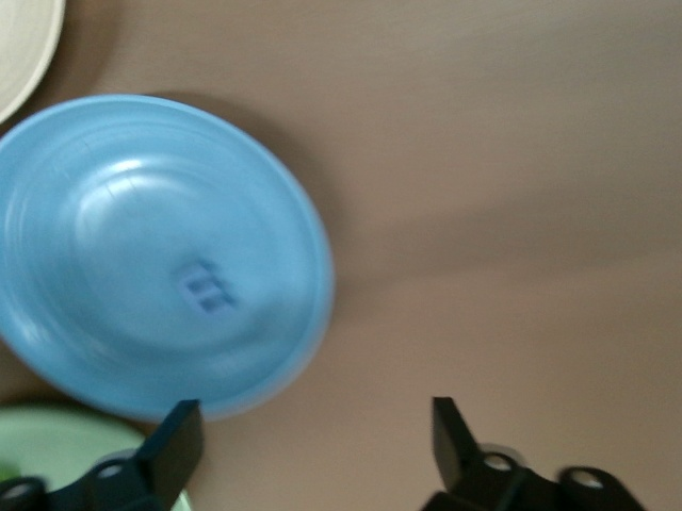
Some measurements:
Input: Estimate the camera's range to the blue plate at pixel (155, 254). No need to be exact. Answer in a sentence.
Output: The depth of the blue plate at pixel (155, 254) is 25 cm.
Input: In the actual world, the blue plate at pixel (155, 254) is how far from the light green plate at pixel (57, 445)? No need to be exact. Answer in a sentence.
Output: The distance of the blue plate at pixel (155, 254) from the light green plate at pixel (57, 445) is about 18 cm.
